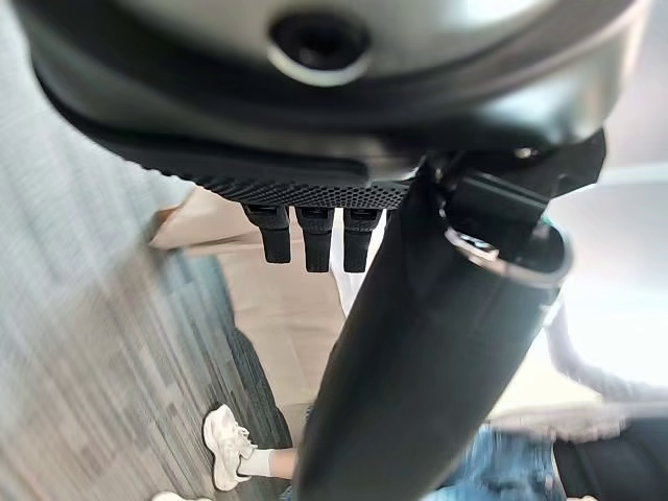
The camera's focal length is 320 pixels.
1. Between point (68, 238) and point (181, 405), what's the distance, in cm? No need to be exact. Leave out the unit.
56
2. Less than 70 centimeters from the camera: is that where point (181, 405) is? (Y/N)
N
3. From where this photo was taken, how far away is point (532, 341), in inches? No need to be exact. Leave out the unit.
3
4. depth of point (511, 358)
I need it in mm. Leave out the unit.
71
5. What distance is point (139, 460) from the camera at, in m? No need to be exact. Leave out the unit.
0.84
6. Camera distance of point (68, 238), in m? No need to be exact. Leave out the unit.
0.71
